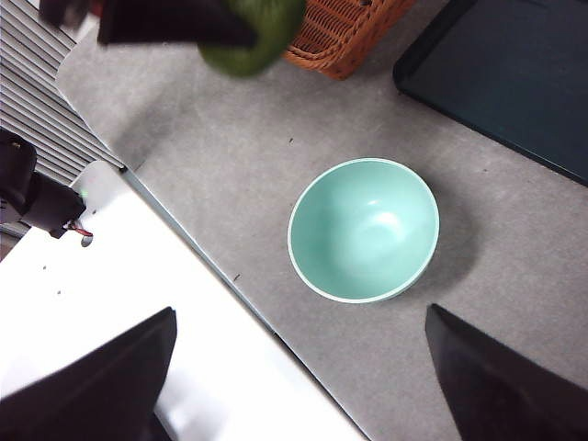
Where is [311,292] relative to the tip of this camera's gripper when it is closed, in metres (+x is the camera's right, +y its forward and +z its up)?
(0.009, 0.253, -0.037)

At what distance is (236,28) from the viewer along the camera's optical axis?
0.216 meters

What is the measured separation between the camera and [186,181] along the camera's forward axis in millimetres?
487

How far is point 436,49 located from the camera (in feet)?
1.367

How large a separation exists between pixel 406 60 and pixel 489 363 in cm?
39.4

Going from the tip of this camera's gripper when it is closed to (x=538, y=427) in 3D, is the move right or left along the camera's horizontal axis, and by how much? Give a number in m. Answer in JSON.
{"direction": "right", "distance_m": 0.041}

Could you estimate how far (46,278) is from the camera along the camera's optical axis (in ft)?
1.690

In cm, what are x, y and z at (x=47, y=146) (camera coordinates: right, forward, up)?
(-65.6, 107.5, 18.8)

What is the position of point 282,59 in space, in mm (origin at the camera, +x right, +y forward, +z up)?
(-23, 499, 193)

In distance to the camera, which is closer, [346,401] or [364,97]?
[346,401]

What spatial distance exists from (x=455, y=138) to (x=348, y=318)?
188 millimetres

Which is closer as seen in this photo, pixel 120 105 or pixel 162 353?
pixel 162 353

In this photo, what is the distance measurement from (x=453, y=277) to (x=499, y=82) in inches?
7.30

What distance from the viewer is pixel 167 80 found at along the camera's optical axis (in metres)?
0.572

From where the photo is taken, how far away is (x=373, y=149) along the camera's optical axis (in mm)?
406

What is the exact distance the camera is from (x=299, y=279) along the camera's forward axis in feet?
1.264

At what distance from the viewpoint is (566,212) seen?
0.318 m

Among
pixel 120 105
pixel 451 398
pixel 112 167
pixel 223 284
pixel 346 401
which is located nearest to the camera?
pixel 451 398

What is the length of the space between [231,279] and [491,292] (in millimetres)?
234

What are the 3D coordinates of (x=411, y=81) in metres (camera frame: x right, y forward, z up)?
(0.109, 0.414, 0.138)

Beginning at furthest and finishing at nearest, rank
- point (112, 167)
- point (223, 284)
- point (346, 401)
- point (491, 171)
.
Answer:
point (112, 167) > point (223, 284) > point (491, 171) > point (346, 401)

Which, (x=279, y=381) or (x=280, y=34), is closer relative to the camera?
(x=280, y=34)

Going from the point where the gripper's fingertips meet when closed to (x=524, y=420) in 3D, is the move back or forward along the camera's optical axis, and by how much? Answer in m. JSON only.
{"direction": "back", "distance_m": 0.046}

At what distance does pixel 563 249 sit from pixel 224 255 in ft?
0.979

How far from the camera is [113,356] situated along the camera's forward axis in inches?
3.56

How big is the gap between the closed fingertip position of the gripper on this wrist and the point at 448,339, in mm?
41

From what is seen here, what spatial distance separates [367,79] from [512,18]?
144 millimetres
